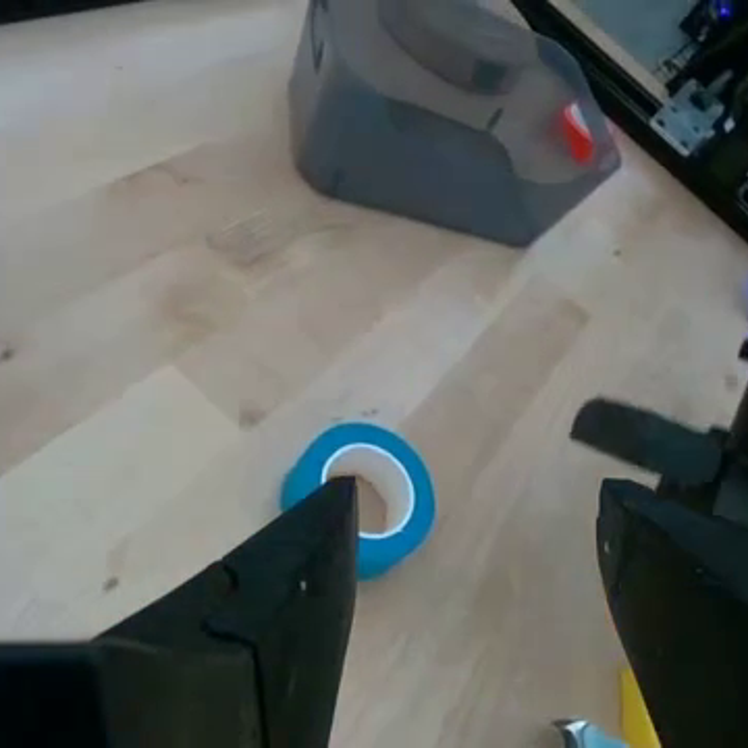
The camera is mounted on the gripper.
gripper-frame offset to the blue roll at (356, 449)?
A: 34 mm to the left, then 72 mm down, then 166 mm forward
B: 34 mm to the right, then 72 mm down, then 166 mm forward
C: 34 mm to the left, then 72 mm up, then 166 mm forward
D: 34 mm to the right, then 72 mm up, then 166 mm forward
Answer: A
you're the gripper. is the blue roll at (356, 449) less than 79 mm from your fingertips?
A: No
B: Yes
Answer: A
